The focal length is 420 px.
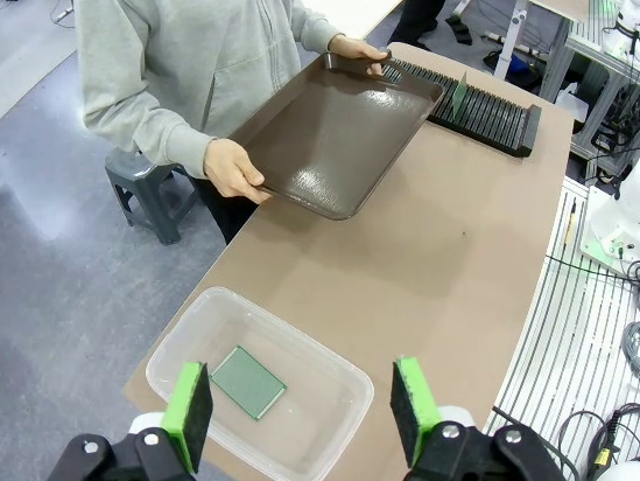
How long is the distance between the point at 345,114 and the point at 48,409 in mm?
1691

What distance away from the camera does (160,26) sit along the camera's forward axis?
2.020ft

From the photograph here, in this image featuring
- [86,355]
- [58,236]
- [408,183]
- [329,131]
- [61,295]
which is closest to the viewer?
[329,131]

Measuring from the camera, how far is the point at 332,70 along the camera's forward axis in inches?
33.91

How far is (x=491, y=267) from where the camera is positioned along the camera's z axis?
0.807 metres

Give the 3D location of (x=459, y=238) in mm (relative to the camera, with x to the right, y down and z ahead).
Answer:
(290, -4, 840)

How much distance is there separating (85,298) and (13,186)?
41.92 inches

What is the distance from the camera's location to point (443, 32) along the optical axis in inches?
106.62

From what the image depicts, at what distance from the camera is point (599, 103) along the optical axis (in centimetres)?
169.0

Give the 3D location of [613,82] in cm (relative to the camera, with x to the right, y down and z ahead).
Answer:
(139.2, -74.3, 154.0)

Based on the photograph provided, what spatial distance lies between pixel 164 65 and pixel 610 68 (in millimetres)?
1893

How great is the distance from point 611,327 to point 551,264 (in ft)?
0.766

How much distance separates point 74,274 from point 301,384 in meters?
1.586

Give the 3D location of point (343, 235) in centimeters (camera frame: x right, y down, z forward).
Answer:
(4.7, -1.1, 84.8)

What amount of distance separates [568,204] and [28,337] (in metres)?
2.221

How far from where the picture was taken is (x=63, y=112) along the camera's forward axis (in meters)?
2.396

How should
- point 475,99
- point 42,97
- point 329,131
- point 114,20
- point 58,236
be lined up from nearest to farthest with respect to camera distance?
point 114,20 < point 329,131 < point 475,99 < point 58,236 < point 42,97

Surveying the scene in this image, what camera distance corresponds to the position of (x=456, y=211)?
87.4 cm

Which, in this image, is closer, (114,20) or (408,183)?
(114,20)

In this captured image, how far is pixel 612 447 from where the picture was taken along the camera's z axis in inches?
27.10

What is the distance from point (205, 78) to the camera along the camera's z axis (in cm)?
72.2

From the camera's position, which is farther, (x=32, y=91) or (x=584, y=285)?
(x=32, y=91)

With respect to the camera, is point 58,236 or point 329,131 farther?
point 58,236
